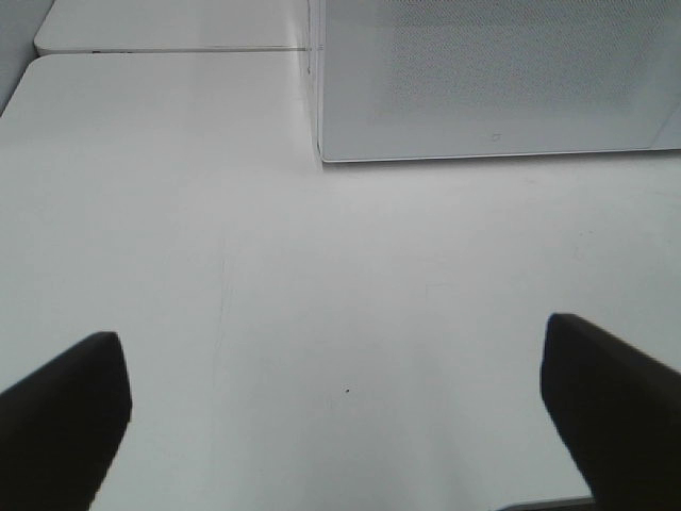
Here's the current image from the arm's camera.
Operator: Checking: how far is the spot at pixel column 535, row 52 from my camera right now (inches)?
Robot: roughly 17.9 inches
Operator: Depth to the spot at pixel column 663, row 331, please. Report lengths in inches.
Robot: roughly 16.6 inches
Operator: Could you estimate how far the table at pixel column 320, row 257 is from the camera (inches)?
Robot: roughly 18.2 inches
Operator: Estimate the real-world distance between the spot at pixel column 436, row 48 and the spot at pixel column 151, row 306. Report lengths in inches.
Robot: roughly 12.5 inches
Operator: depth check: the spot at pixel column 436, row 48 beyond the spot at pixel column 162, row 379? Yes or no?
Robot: yes
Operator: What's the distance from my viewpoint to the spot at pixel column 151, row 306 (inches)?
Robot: roughly 16.7 inches
